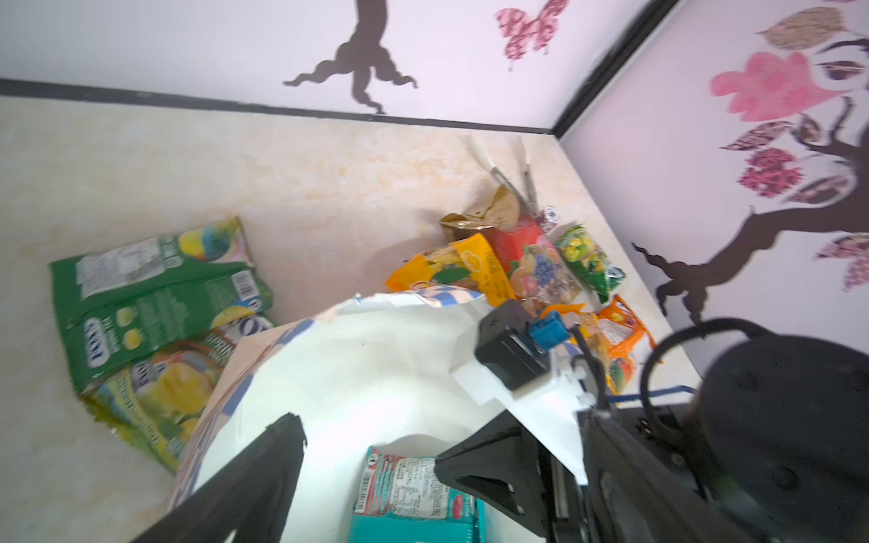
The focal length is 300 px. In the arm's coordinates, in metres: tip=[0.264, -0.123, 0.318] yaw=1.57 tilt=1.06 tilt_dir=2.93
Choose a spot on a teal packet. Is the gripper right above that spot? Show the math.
Teal packet: at (408, 507)
Spot straight below the gripper: (339, 454)
Error right in the image ≈ 0.071 m
Error up in the image ≈ -0.044 m
Image right, in the arm's axes = (cos(yaw), sin(yaw)) = (cos(1.57), sin(1.57)) = (0.001, 1.000)
Image up, in the arm's axes = (-sin(yaw), cos(yaw)) = (-1.000, 0.001)
Move = error right × image right + error up × image up = 0.071 × (0.001, 1.000) + (-0.044) × (-1.000, 0.001) = (0.044, 0.071) m
New position = tip + move = (0.264, -0.123) + (0.044, 0.071) = (0.308, -0.052) m
Length of the move = √(0.044² + 0.071²) = 0.084 m
Lined up (within 0.02 m)? 0.084 ≥ 0.02, so no
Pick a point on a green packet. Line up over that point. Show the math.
Green packet: at (143, 295)
Spot straight below the gripper: (339, 454)
Error right in the image ≈ -0.219 m
Error up in the image ≈ 0.129 m
Image right, in the arm's axes = (cos(yaw), sin(yaw)) = (cos(1.57), sin(1.57)) = (0.001, 1.000)
Image up, in the arm's axes = (-sin(yaw), cos(yaw)) = (-1.000, 0.001)
Move = error right × image right + error up × image up = -0.219 × (0.001, 1.000) + 0.129 × (-1.000, 0.001) = (-0.129, -0.219) m
New position = tip + move = (0.264, -0.123) + (-0.129, -0.219) = (0.135, -0.342) m
Length of the move = √((-0.129)² + (-0.219)²) = 0.254 m
Lined up before moving (within 0.02 m)? 0.254 ≥ 0.02, so no
